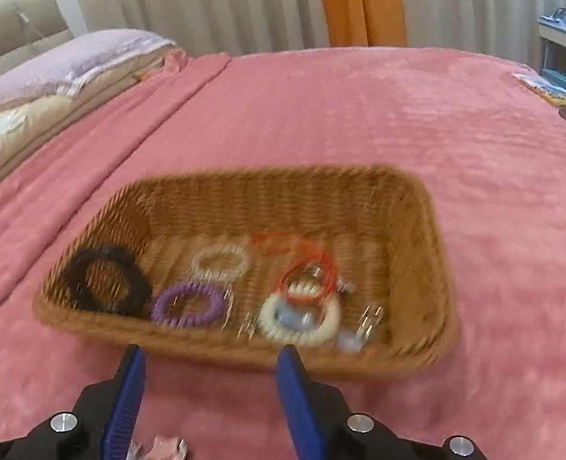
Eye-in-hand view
The surface at (214, 203) sits thirty-three centimetres from the camera.
In this image, the depth of the surface at (58, 94) is roughly sixty-seven centimetres.
Measured in 3D, the distance from the surface at (110, 283) to the surface at (58, 94) is sixty-five centimetres.
Looking through the camera, the surface at (129, 308) is about twenty-three centimetres away.
The surface at (492, 201) has a depth from the camera of thirty-four centimetres.
The straight-line distance between the surface at (429, 64) and the surface at (129, 308) is one hundred two centimetres.
Comparing the surface at (429, 64) with the surface at (110, 283), the object at greater depth is the surface at (429, 64).
The surface at (128, 51) lies at roughly ninety-six centimetres from the camera.
